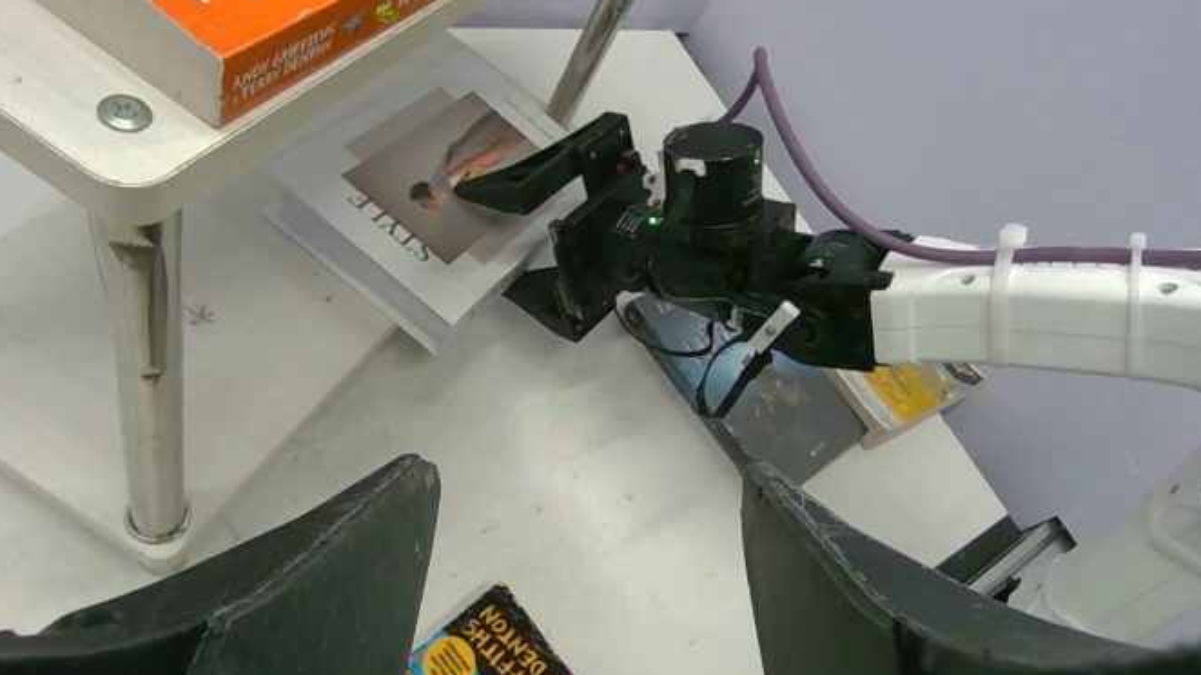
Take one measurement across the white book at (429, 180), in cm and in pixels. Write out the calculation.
Real size ≈ 16.1 cm
Edges: (350, 115), (526, 261)
Apparent size = √((526 - 350)² + (261 - 115)²) = 229 px
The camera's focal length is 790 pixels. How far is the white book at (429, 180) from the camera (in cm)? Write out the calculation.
Depth = focal length × real size / apparent size = 790 × 16.1 / 229 = 55.5 cm
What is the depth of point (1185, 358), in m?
0.351
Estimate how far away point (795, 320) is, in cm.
43.5
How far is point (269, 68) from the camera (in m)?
0.203
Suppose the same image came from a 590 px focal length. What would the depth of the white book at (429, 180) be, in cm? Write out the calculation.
Depth = focal length × real size / apparent size = 590 × 16.1 / 229 = 41.5 cm
